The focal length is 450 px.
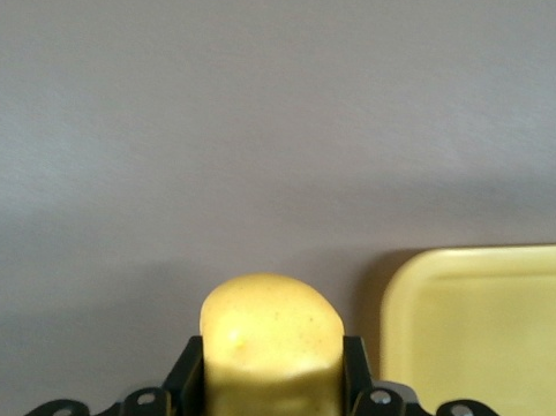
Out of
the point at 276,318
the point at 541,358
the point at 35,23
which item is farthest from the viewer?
the point at 541,358

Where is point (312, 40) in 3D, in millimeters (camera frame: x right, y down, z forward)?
(20, -99, 265)

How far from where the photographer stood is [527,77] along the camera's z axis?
0.271 m

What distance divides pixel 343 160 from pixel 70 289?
17.8 centimetres

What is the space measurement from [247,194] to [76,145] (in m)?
0.102

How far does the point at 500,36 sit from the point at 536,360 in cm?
21.1

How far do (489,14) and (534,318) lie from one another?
0.197 meters

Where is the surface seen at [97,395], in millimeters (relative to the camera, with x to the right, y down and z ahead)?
(-108, 113, 272)

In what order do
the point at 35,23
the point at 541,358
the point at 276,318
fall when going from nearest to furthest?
the point at 276,318, the point at 35,23, the point at 541,358

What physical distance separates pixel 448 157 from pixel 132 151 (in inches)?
7.50

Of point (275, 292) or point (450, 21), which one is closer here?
point (275, 292)

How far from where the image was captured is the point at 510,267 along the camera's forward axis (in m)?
0.266

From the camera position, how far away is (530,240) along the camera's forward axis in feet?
0.913

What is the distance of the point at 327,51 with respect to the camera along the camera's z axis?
26.6 centimetres

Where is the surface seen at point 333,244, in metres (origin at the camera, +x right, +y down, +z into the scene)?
(0.035, 0.023, 0.273)

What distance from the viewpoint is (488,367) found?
0.282 m

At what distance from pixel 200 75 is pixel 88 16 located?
0.070 m

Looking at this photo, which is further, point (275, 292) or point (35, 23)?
point (35, 23)

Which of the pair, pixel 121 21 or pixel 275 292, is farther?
pixel 121 21

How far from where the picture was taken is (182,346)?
0.895 ft

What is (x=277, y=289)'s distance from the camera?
0.498 ft

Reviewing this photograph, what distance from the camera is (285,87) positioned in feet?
0.873

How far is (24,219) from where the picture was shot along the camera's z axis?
0.265 meters
